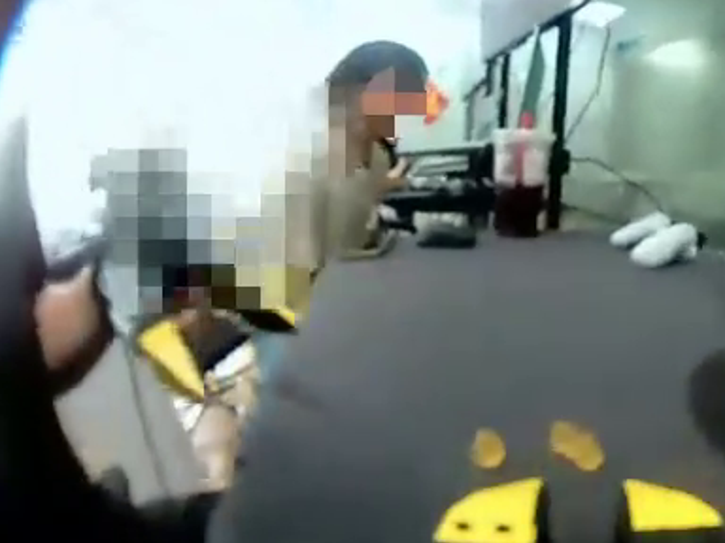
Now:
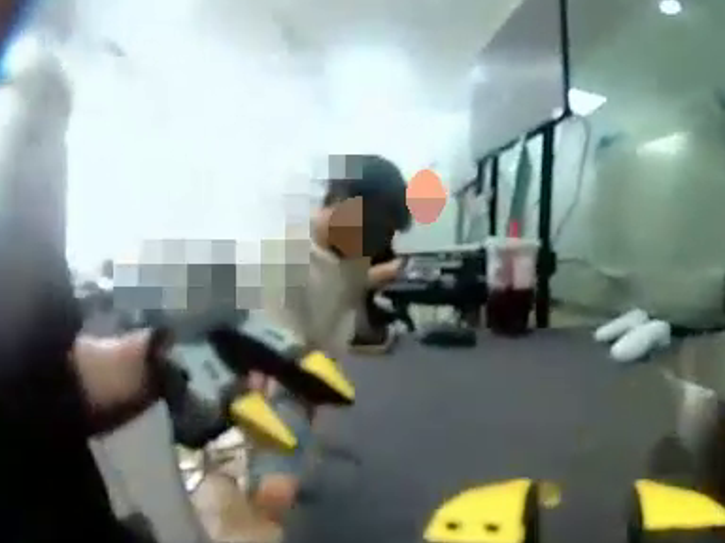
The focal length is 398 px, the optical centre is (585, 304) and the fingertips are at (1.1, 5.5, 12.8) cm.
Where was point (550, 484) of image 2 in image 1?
[574, 421]
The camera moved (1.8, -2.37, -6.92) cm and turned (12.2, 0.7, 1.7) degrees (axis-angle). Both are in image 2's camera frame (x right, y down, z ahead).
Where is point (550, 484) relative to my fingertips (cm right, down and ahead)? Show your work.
Same point in image 1: (574, 421)
Lens distortion: too large to triangulate
Depth by eye: about 24.7 cm
Right of the camera: about -2.4 cm
Down from the camera: about 12.1 cm
Offset = (right, down, depth) - fingertips = (-2.4, 12.1, 24.7) - (1.1, 5.5, 12.8) = (-3.5, 6.6, 11.9) cm
Would closing now pinch that exact spot? no
